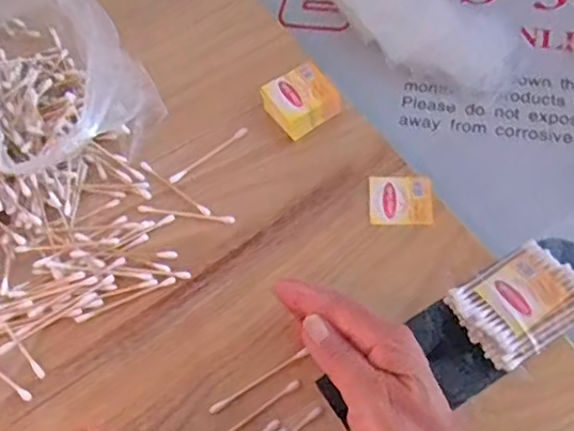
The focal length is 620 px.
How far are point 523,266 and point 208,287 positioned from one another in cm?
20.7

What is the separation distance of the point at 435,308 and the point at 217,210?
0.545 feet

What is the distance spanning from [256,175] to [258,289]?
9.1 centimetres

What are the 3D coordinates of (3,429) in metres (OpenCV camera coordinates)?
(-0.176, 0.133, 0.383)

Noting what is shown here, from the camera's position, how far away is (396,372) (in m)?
0.304

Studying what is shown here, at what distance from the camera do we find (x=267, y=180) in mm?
460

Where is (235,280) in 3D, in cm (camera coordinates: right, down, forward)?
(-3.5, 4.4, 42.2)

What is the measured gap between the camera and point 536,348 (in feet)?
1.231

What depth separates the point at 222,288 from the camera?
1.380ft

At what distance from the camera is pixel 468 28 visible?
0.575 m

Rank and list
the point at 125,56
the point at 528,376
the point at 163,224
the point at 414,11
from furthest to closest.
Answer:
the point at 414,11
the point at 125,56
the point at 163,224
the point at 528,376

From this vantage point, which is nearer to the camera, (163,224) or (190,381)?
(190,381)

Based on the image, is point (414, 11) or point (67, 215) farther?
point (414, 11)

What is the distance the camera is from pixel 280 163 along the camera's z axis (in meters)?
0.467

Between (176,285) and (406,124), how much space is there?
9.83 inches

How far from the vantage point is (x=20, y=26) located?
55.0 centimetres

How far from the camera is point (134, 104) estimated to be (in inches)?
19.14

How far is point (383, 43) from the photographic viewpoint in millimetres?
572

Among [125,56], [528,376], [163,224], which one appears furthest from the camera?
[125,56]

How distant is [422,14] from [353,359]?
1.226ft

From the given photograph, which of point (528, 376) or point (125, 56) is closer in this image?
point (528, 376)

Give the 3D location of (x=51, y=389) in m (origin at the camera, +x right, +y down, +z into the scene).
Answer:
(-0.150, 0.111, 0.394)

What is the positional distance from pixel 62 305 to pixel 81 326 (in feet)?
0.066
